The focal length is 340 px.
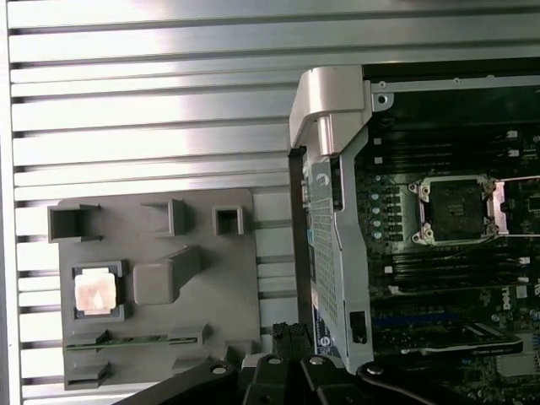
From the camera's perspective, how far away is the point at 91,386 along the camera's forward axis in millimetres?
342

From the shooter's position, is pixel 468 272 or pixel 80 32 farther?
pixel 80 32

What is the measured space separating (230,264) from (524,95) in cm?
31.1

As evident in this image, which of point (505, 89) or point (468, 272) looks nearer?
point (505, 89)

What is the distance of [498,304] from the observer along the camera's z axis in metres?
0.365

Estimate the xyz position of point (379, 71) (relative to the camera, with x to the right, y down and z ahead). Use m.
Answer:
(0.072, -0.087, 0.215)

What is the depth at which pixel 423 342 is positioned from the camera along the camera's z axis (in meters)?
0.301

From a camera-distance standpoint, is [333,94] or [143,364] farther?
[143,364]

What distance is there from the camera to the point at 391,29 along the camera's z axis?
15.38 inches

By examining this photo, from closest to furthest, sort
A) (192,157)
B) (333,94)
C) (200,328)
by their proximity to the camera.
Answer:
(333,94) < (200,328) < (192,157)

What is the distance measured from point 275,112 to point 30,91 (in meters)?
0.283

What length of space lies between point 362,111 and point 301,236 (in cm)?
17.6

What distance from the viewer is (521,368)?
36.0cm

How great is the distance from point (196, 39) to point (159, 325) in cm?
32.8

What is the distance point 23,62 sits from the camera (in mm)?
383

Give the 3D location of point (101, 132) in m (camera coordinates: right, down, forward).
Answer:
(-0.191, -0.085, 0.381)

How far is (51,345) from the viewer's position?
14.66 inches

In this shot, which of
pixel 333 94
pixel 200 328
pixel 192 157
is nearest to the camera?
pixel 333 94

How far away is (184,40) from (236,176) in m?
0.170

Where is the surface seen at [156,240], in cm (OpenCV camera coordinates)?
(-12.4, 3.9, 37.1)

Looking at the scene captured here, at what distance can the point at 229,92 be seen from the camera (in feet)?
1.263

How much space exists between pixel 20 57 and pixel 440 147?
19.18 inches

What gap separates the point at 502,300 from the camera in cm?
36.5
